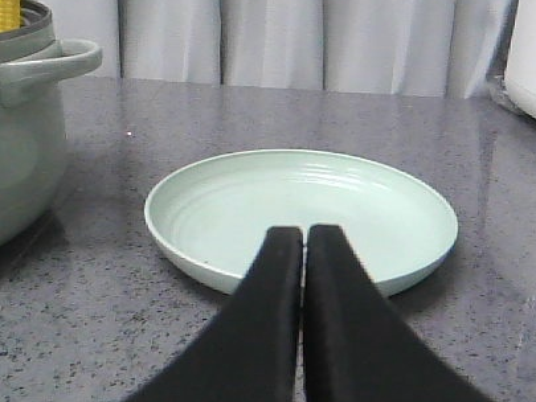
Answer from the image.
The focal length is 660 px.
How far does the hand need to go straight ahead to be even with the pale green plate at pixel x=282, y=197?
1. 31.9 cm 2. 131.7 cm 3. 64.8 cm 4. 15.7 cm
1. 31.9 cm
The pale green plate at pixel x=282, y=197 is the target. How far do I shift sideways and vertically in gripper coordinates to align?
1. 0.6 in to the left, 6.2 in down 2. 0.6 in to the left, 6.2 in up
1. 0.6 in to the left, 6.2 in down
